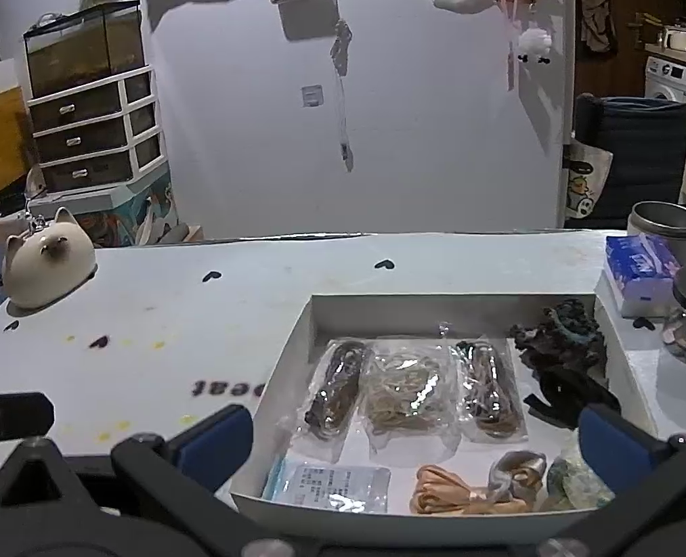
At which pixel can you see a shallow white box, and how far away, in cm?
[306,322], 54.2 cm

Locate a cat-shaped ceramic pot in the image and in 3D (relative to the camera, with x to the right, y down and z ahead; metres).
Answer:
(47,264), at (-0.481, -0.024, 0.714)

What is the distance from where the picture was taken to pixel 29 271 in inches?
27.43

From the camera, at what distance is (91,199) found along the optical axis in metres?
1.21

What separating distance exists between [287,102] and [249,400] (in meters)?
1.02

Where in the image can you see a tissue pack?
(640, 271)

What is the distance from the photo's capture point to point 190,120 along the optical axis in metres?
1.39

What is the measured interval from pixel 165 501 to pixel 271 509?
294 mm

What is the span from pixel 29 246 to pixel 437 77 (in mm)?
1021

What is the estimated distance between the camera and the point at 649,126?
47.24 inches

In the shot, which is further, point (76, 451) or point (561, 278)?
point (561, 278)

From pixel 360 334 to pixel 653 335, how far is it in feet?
1.11

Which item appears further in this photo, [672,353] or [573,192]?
[573,192]

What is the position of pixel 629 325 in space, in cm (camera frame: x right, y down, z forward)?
(32.8, 5.5, 51.1)

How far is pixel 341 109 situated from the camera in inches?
51.48

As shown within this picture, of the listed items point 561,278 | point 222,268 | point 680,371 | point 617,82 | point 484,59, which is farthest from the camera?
point 617,82

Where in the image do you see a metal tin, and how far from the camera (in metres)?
[663, 220], 0.628 metres

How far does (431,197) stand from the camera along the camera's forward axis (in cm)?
138.2

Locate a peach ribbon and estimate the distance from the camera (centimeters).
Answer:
[449,495], 33.3 centimeters

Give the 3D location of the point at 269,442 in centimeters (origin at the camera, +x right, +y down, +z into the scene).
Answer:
(-6.7, 14.1, 41.9)

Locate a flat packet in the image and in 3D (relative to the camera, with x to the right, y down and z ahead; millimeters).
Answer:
(332, 484), at (-12, 166, 384)

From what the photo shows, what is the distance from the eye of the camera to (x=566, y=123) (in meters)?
1.22

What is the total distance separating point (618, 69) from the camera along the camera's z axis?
2.81 metres
